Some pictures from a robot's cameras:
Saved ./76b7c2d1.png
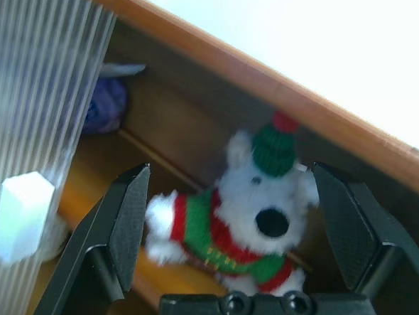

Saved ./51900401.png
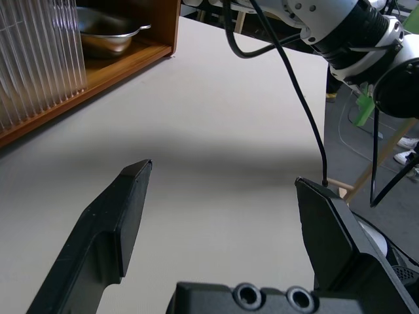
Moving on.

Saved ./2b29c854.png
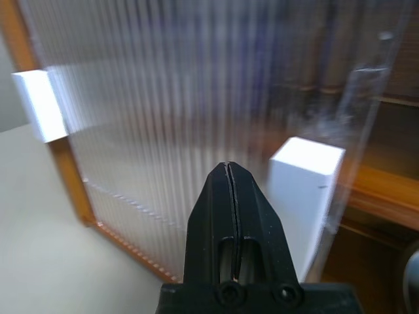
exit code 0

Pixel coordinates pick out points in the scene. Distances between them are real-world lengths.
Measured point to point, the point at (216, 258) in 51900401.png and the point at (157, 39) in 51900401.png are three hundred seventy-two millimetres apart.
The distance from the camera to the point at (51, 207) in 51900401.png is two hundred one millimetres.
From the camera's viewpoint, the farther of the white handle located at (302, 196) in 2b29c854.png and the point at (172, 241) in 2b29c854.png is the point at (172, 241) in 2b29c854.png.
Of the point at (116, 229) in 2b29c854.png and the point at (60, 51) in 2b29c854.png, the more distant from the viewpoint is the point at (116, 229) in 2b29c854.png.
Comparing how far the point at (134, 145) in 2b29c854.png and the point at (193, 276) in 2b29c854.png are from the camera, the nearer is the point at (193, 276) in 2b29c854.png.
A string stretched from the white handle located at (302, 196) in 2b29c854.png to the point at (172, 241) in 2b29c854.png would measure one hundred thirty-five millimetres.
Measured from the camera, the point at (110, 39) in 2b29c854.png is one hundred forty-one millimetres away.
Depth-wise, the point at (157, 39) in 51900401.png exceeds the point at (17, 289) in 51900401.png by two hundred seventy-three millimetres.
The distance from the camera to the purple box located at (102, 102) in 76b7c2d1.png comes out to three hundred thirty-one millimetres.
